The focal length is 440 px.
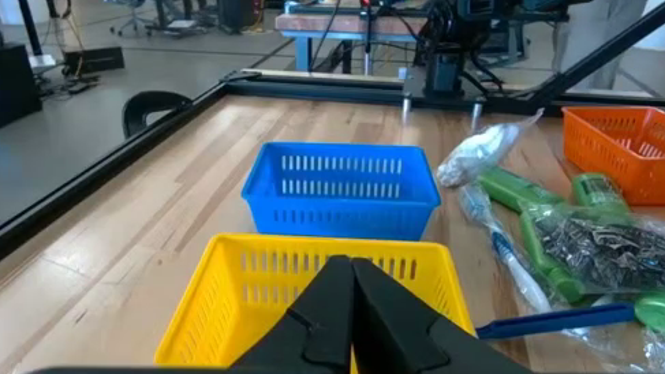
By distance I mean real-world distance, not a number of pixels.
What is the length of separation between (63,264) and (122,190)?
5.14 inches

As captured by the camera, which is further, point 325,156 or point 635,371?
point 325,156

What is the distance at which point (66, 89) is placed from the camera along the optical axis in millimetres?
3683

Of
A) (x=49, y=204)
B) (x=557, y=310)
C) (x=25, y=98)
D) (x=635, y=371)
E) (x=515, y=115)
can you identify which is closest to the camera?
(x=635, y=371)

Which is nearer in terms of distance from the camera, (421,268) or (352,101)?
(421,268)

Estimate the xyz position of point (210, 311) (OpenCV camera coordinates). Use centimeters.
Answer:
(-7.3, 7.5, 25.8)

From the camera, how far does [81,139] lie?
9.233 feet

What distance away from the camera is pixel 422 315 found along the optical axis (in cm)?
7.3

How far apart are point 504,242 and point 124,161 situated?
1.402 feet

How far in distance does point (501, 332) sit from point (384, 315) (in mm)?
256

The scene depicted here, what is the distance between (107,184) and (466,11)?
1.446ft

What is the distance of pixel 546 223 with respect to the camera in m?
0.375

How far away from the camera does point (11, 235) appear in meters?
0.371

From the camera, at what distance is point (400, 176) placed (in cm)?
43.6

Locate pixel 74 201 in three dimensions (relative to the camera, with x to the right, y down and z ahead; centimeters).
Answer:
(-26.6, 1.5, 43.9)

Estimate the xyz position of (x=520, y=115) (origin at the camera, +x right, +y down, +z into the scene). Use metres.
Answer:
(0.298, -0.113, 0.724)

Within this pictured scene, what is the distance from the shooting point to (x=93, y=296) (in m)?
0.322

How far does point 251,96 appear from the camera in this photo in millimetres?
801

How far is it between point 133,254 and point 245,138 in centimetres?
28.1

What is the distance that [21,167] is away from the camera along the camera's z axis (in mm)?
2438

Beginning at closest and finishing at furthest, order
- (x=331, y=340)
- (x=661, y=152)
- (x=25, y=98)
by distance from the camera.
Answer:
(x=331, y=340), (x=661, y=152), (x=25, y=98)

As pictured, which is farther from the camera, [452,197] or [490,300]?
[452,197]

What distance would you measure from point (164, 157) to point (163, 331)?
307mm
